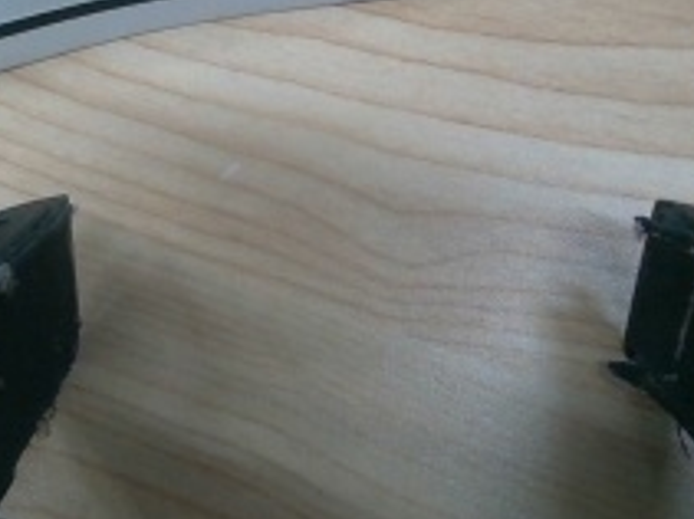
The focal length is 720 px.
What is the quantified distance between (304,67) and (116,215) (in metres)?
0.041

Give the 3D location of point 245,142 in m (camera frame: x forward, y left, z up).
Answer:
(0.116, 0.017, 0.019)

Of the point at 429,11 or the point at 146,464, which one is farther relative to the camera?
the point at 429,11

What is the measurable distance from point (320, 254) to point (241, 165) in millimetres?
20

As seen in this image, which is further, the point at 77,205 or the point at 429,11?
the point at 429,11

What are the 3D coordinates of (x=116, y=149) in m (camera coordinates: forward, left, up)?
(0.113, 0.038, 0.018)

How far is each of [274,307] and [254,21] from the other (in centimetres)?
5.5

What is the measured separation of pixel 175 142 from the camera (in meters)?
0.115

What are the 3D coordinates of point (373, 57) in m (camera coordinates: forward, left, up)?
(0.125, -0.004, 0.036)

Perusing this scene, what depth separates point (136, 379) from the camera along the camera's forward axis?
0.324ft

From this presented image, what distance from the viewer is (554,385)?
0.340ft

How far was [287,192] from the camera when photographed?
4.43 inches

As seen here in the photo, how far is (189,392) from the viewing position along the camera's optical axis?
9.9 cm

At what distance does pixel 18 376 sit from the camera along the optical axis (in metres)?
0.071

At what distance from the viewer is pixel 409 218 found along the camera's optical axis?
0.369 ft

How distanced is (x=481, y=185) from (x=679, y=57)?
47 mm

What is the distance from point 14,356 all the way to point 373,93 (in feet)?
0.244

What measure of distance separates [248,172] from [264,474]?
4.6 cm

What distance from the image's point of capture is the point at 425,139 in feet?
0.389

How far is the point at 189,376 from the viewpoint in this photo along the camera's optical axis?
3.93 inches
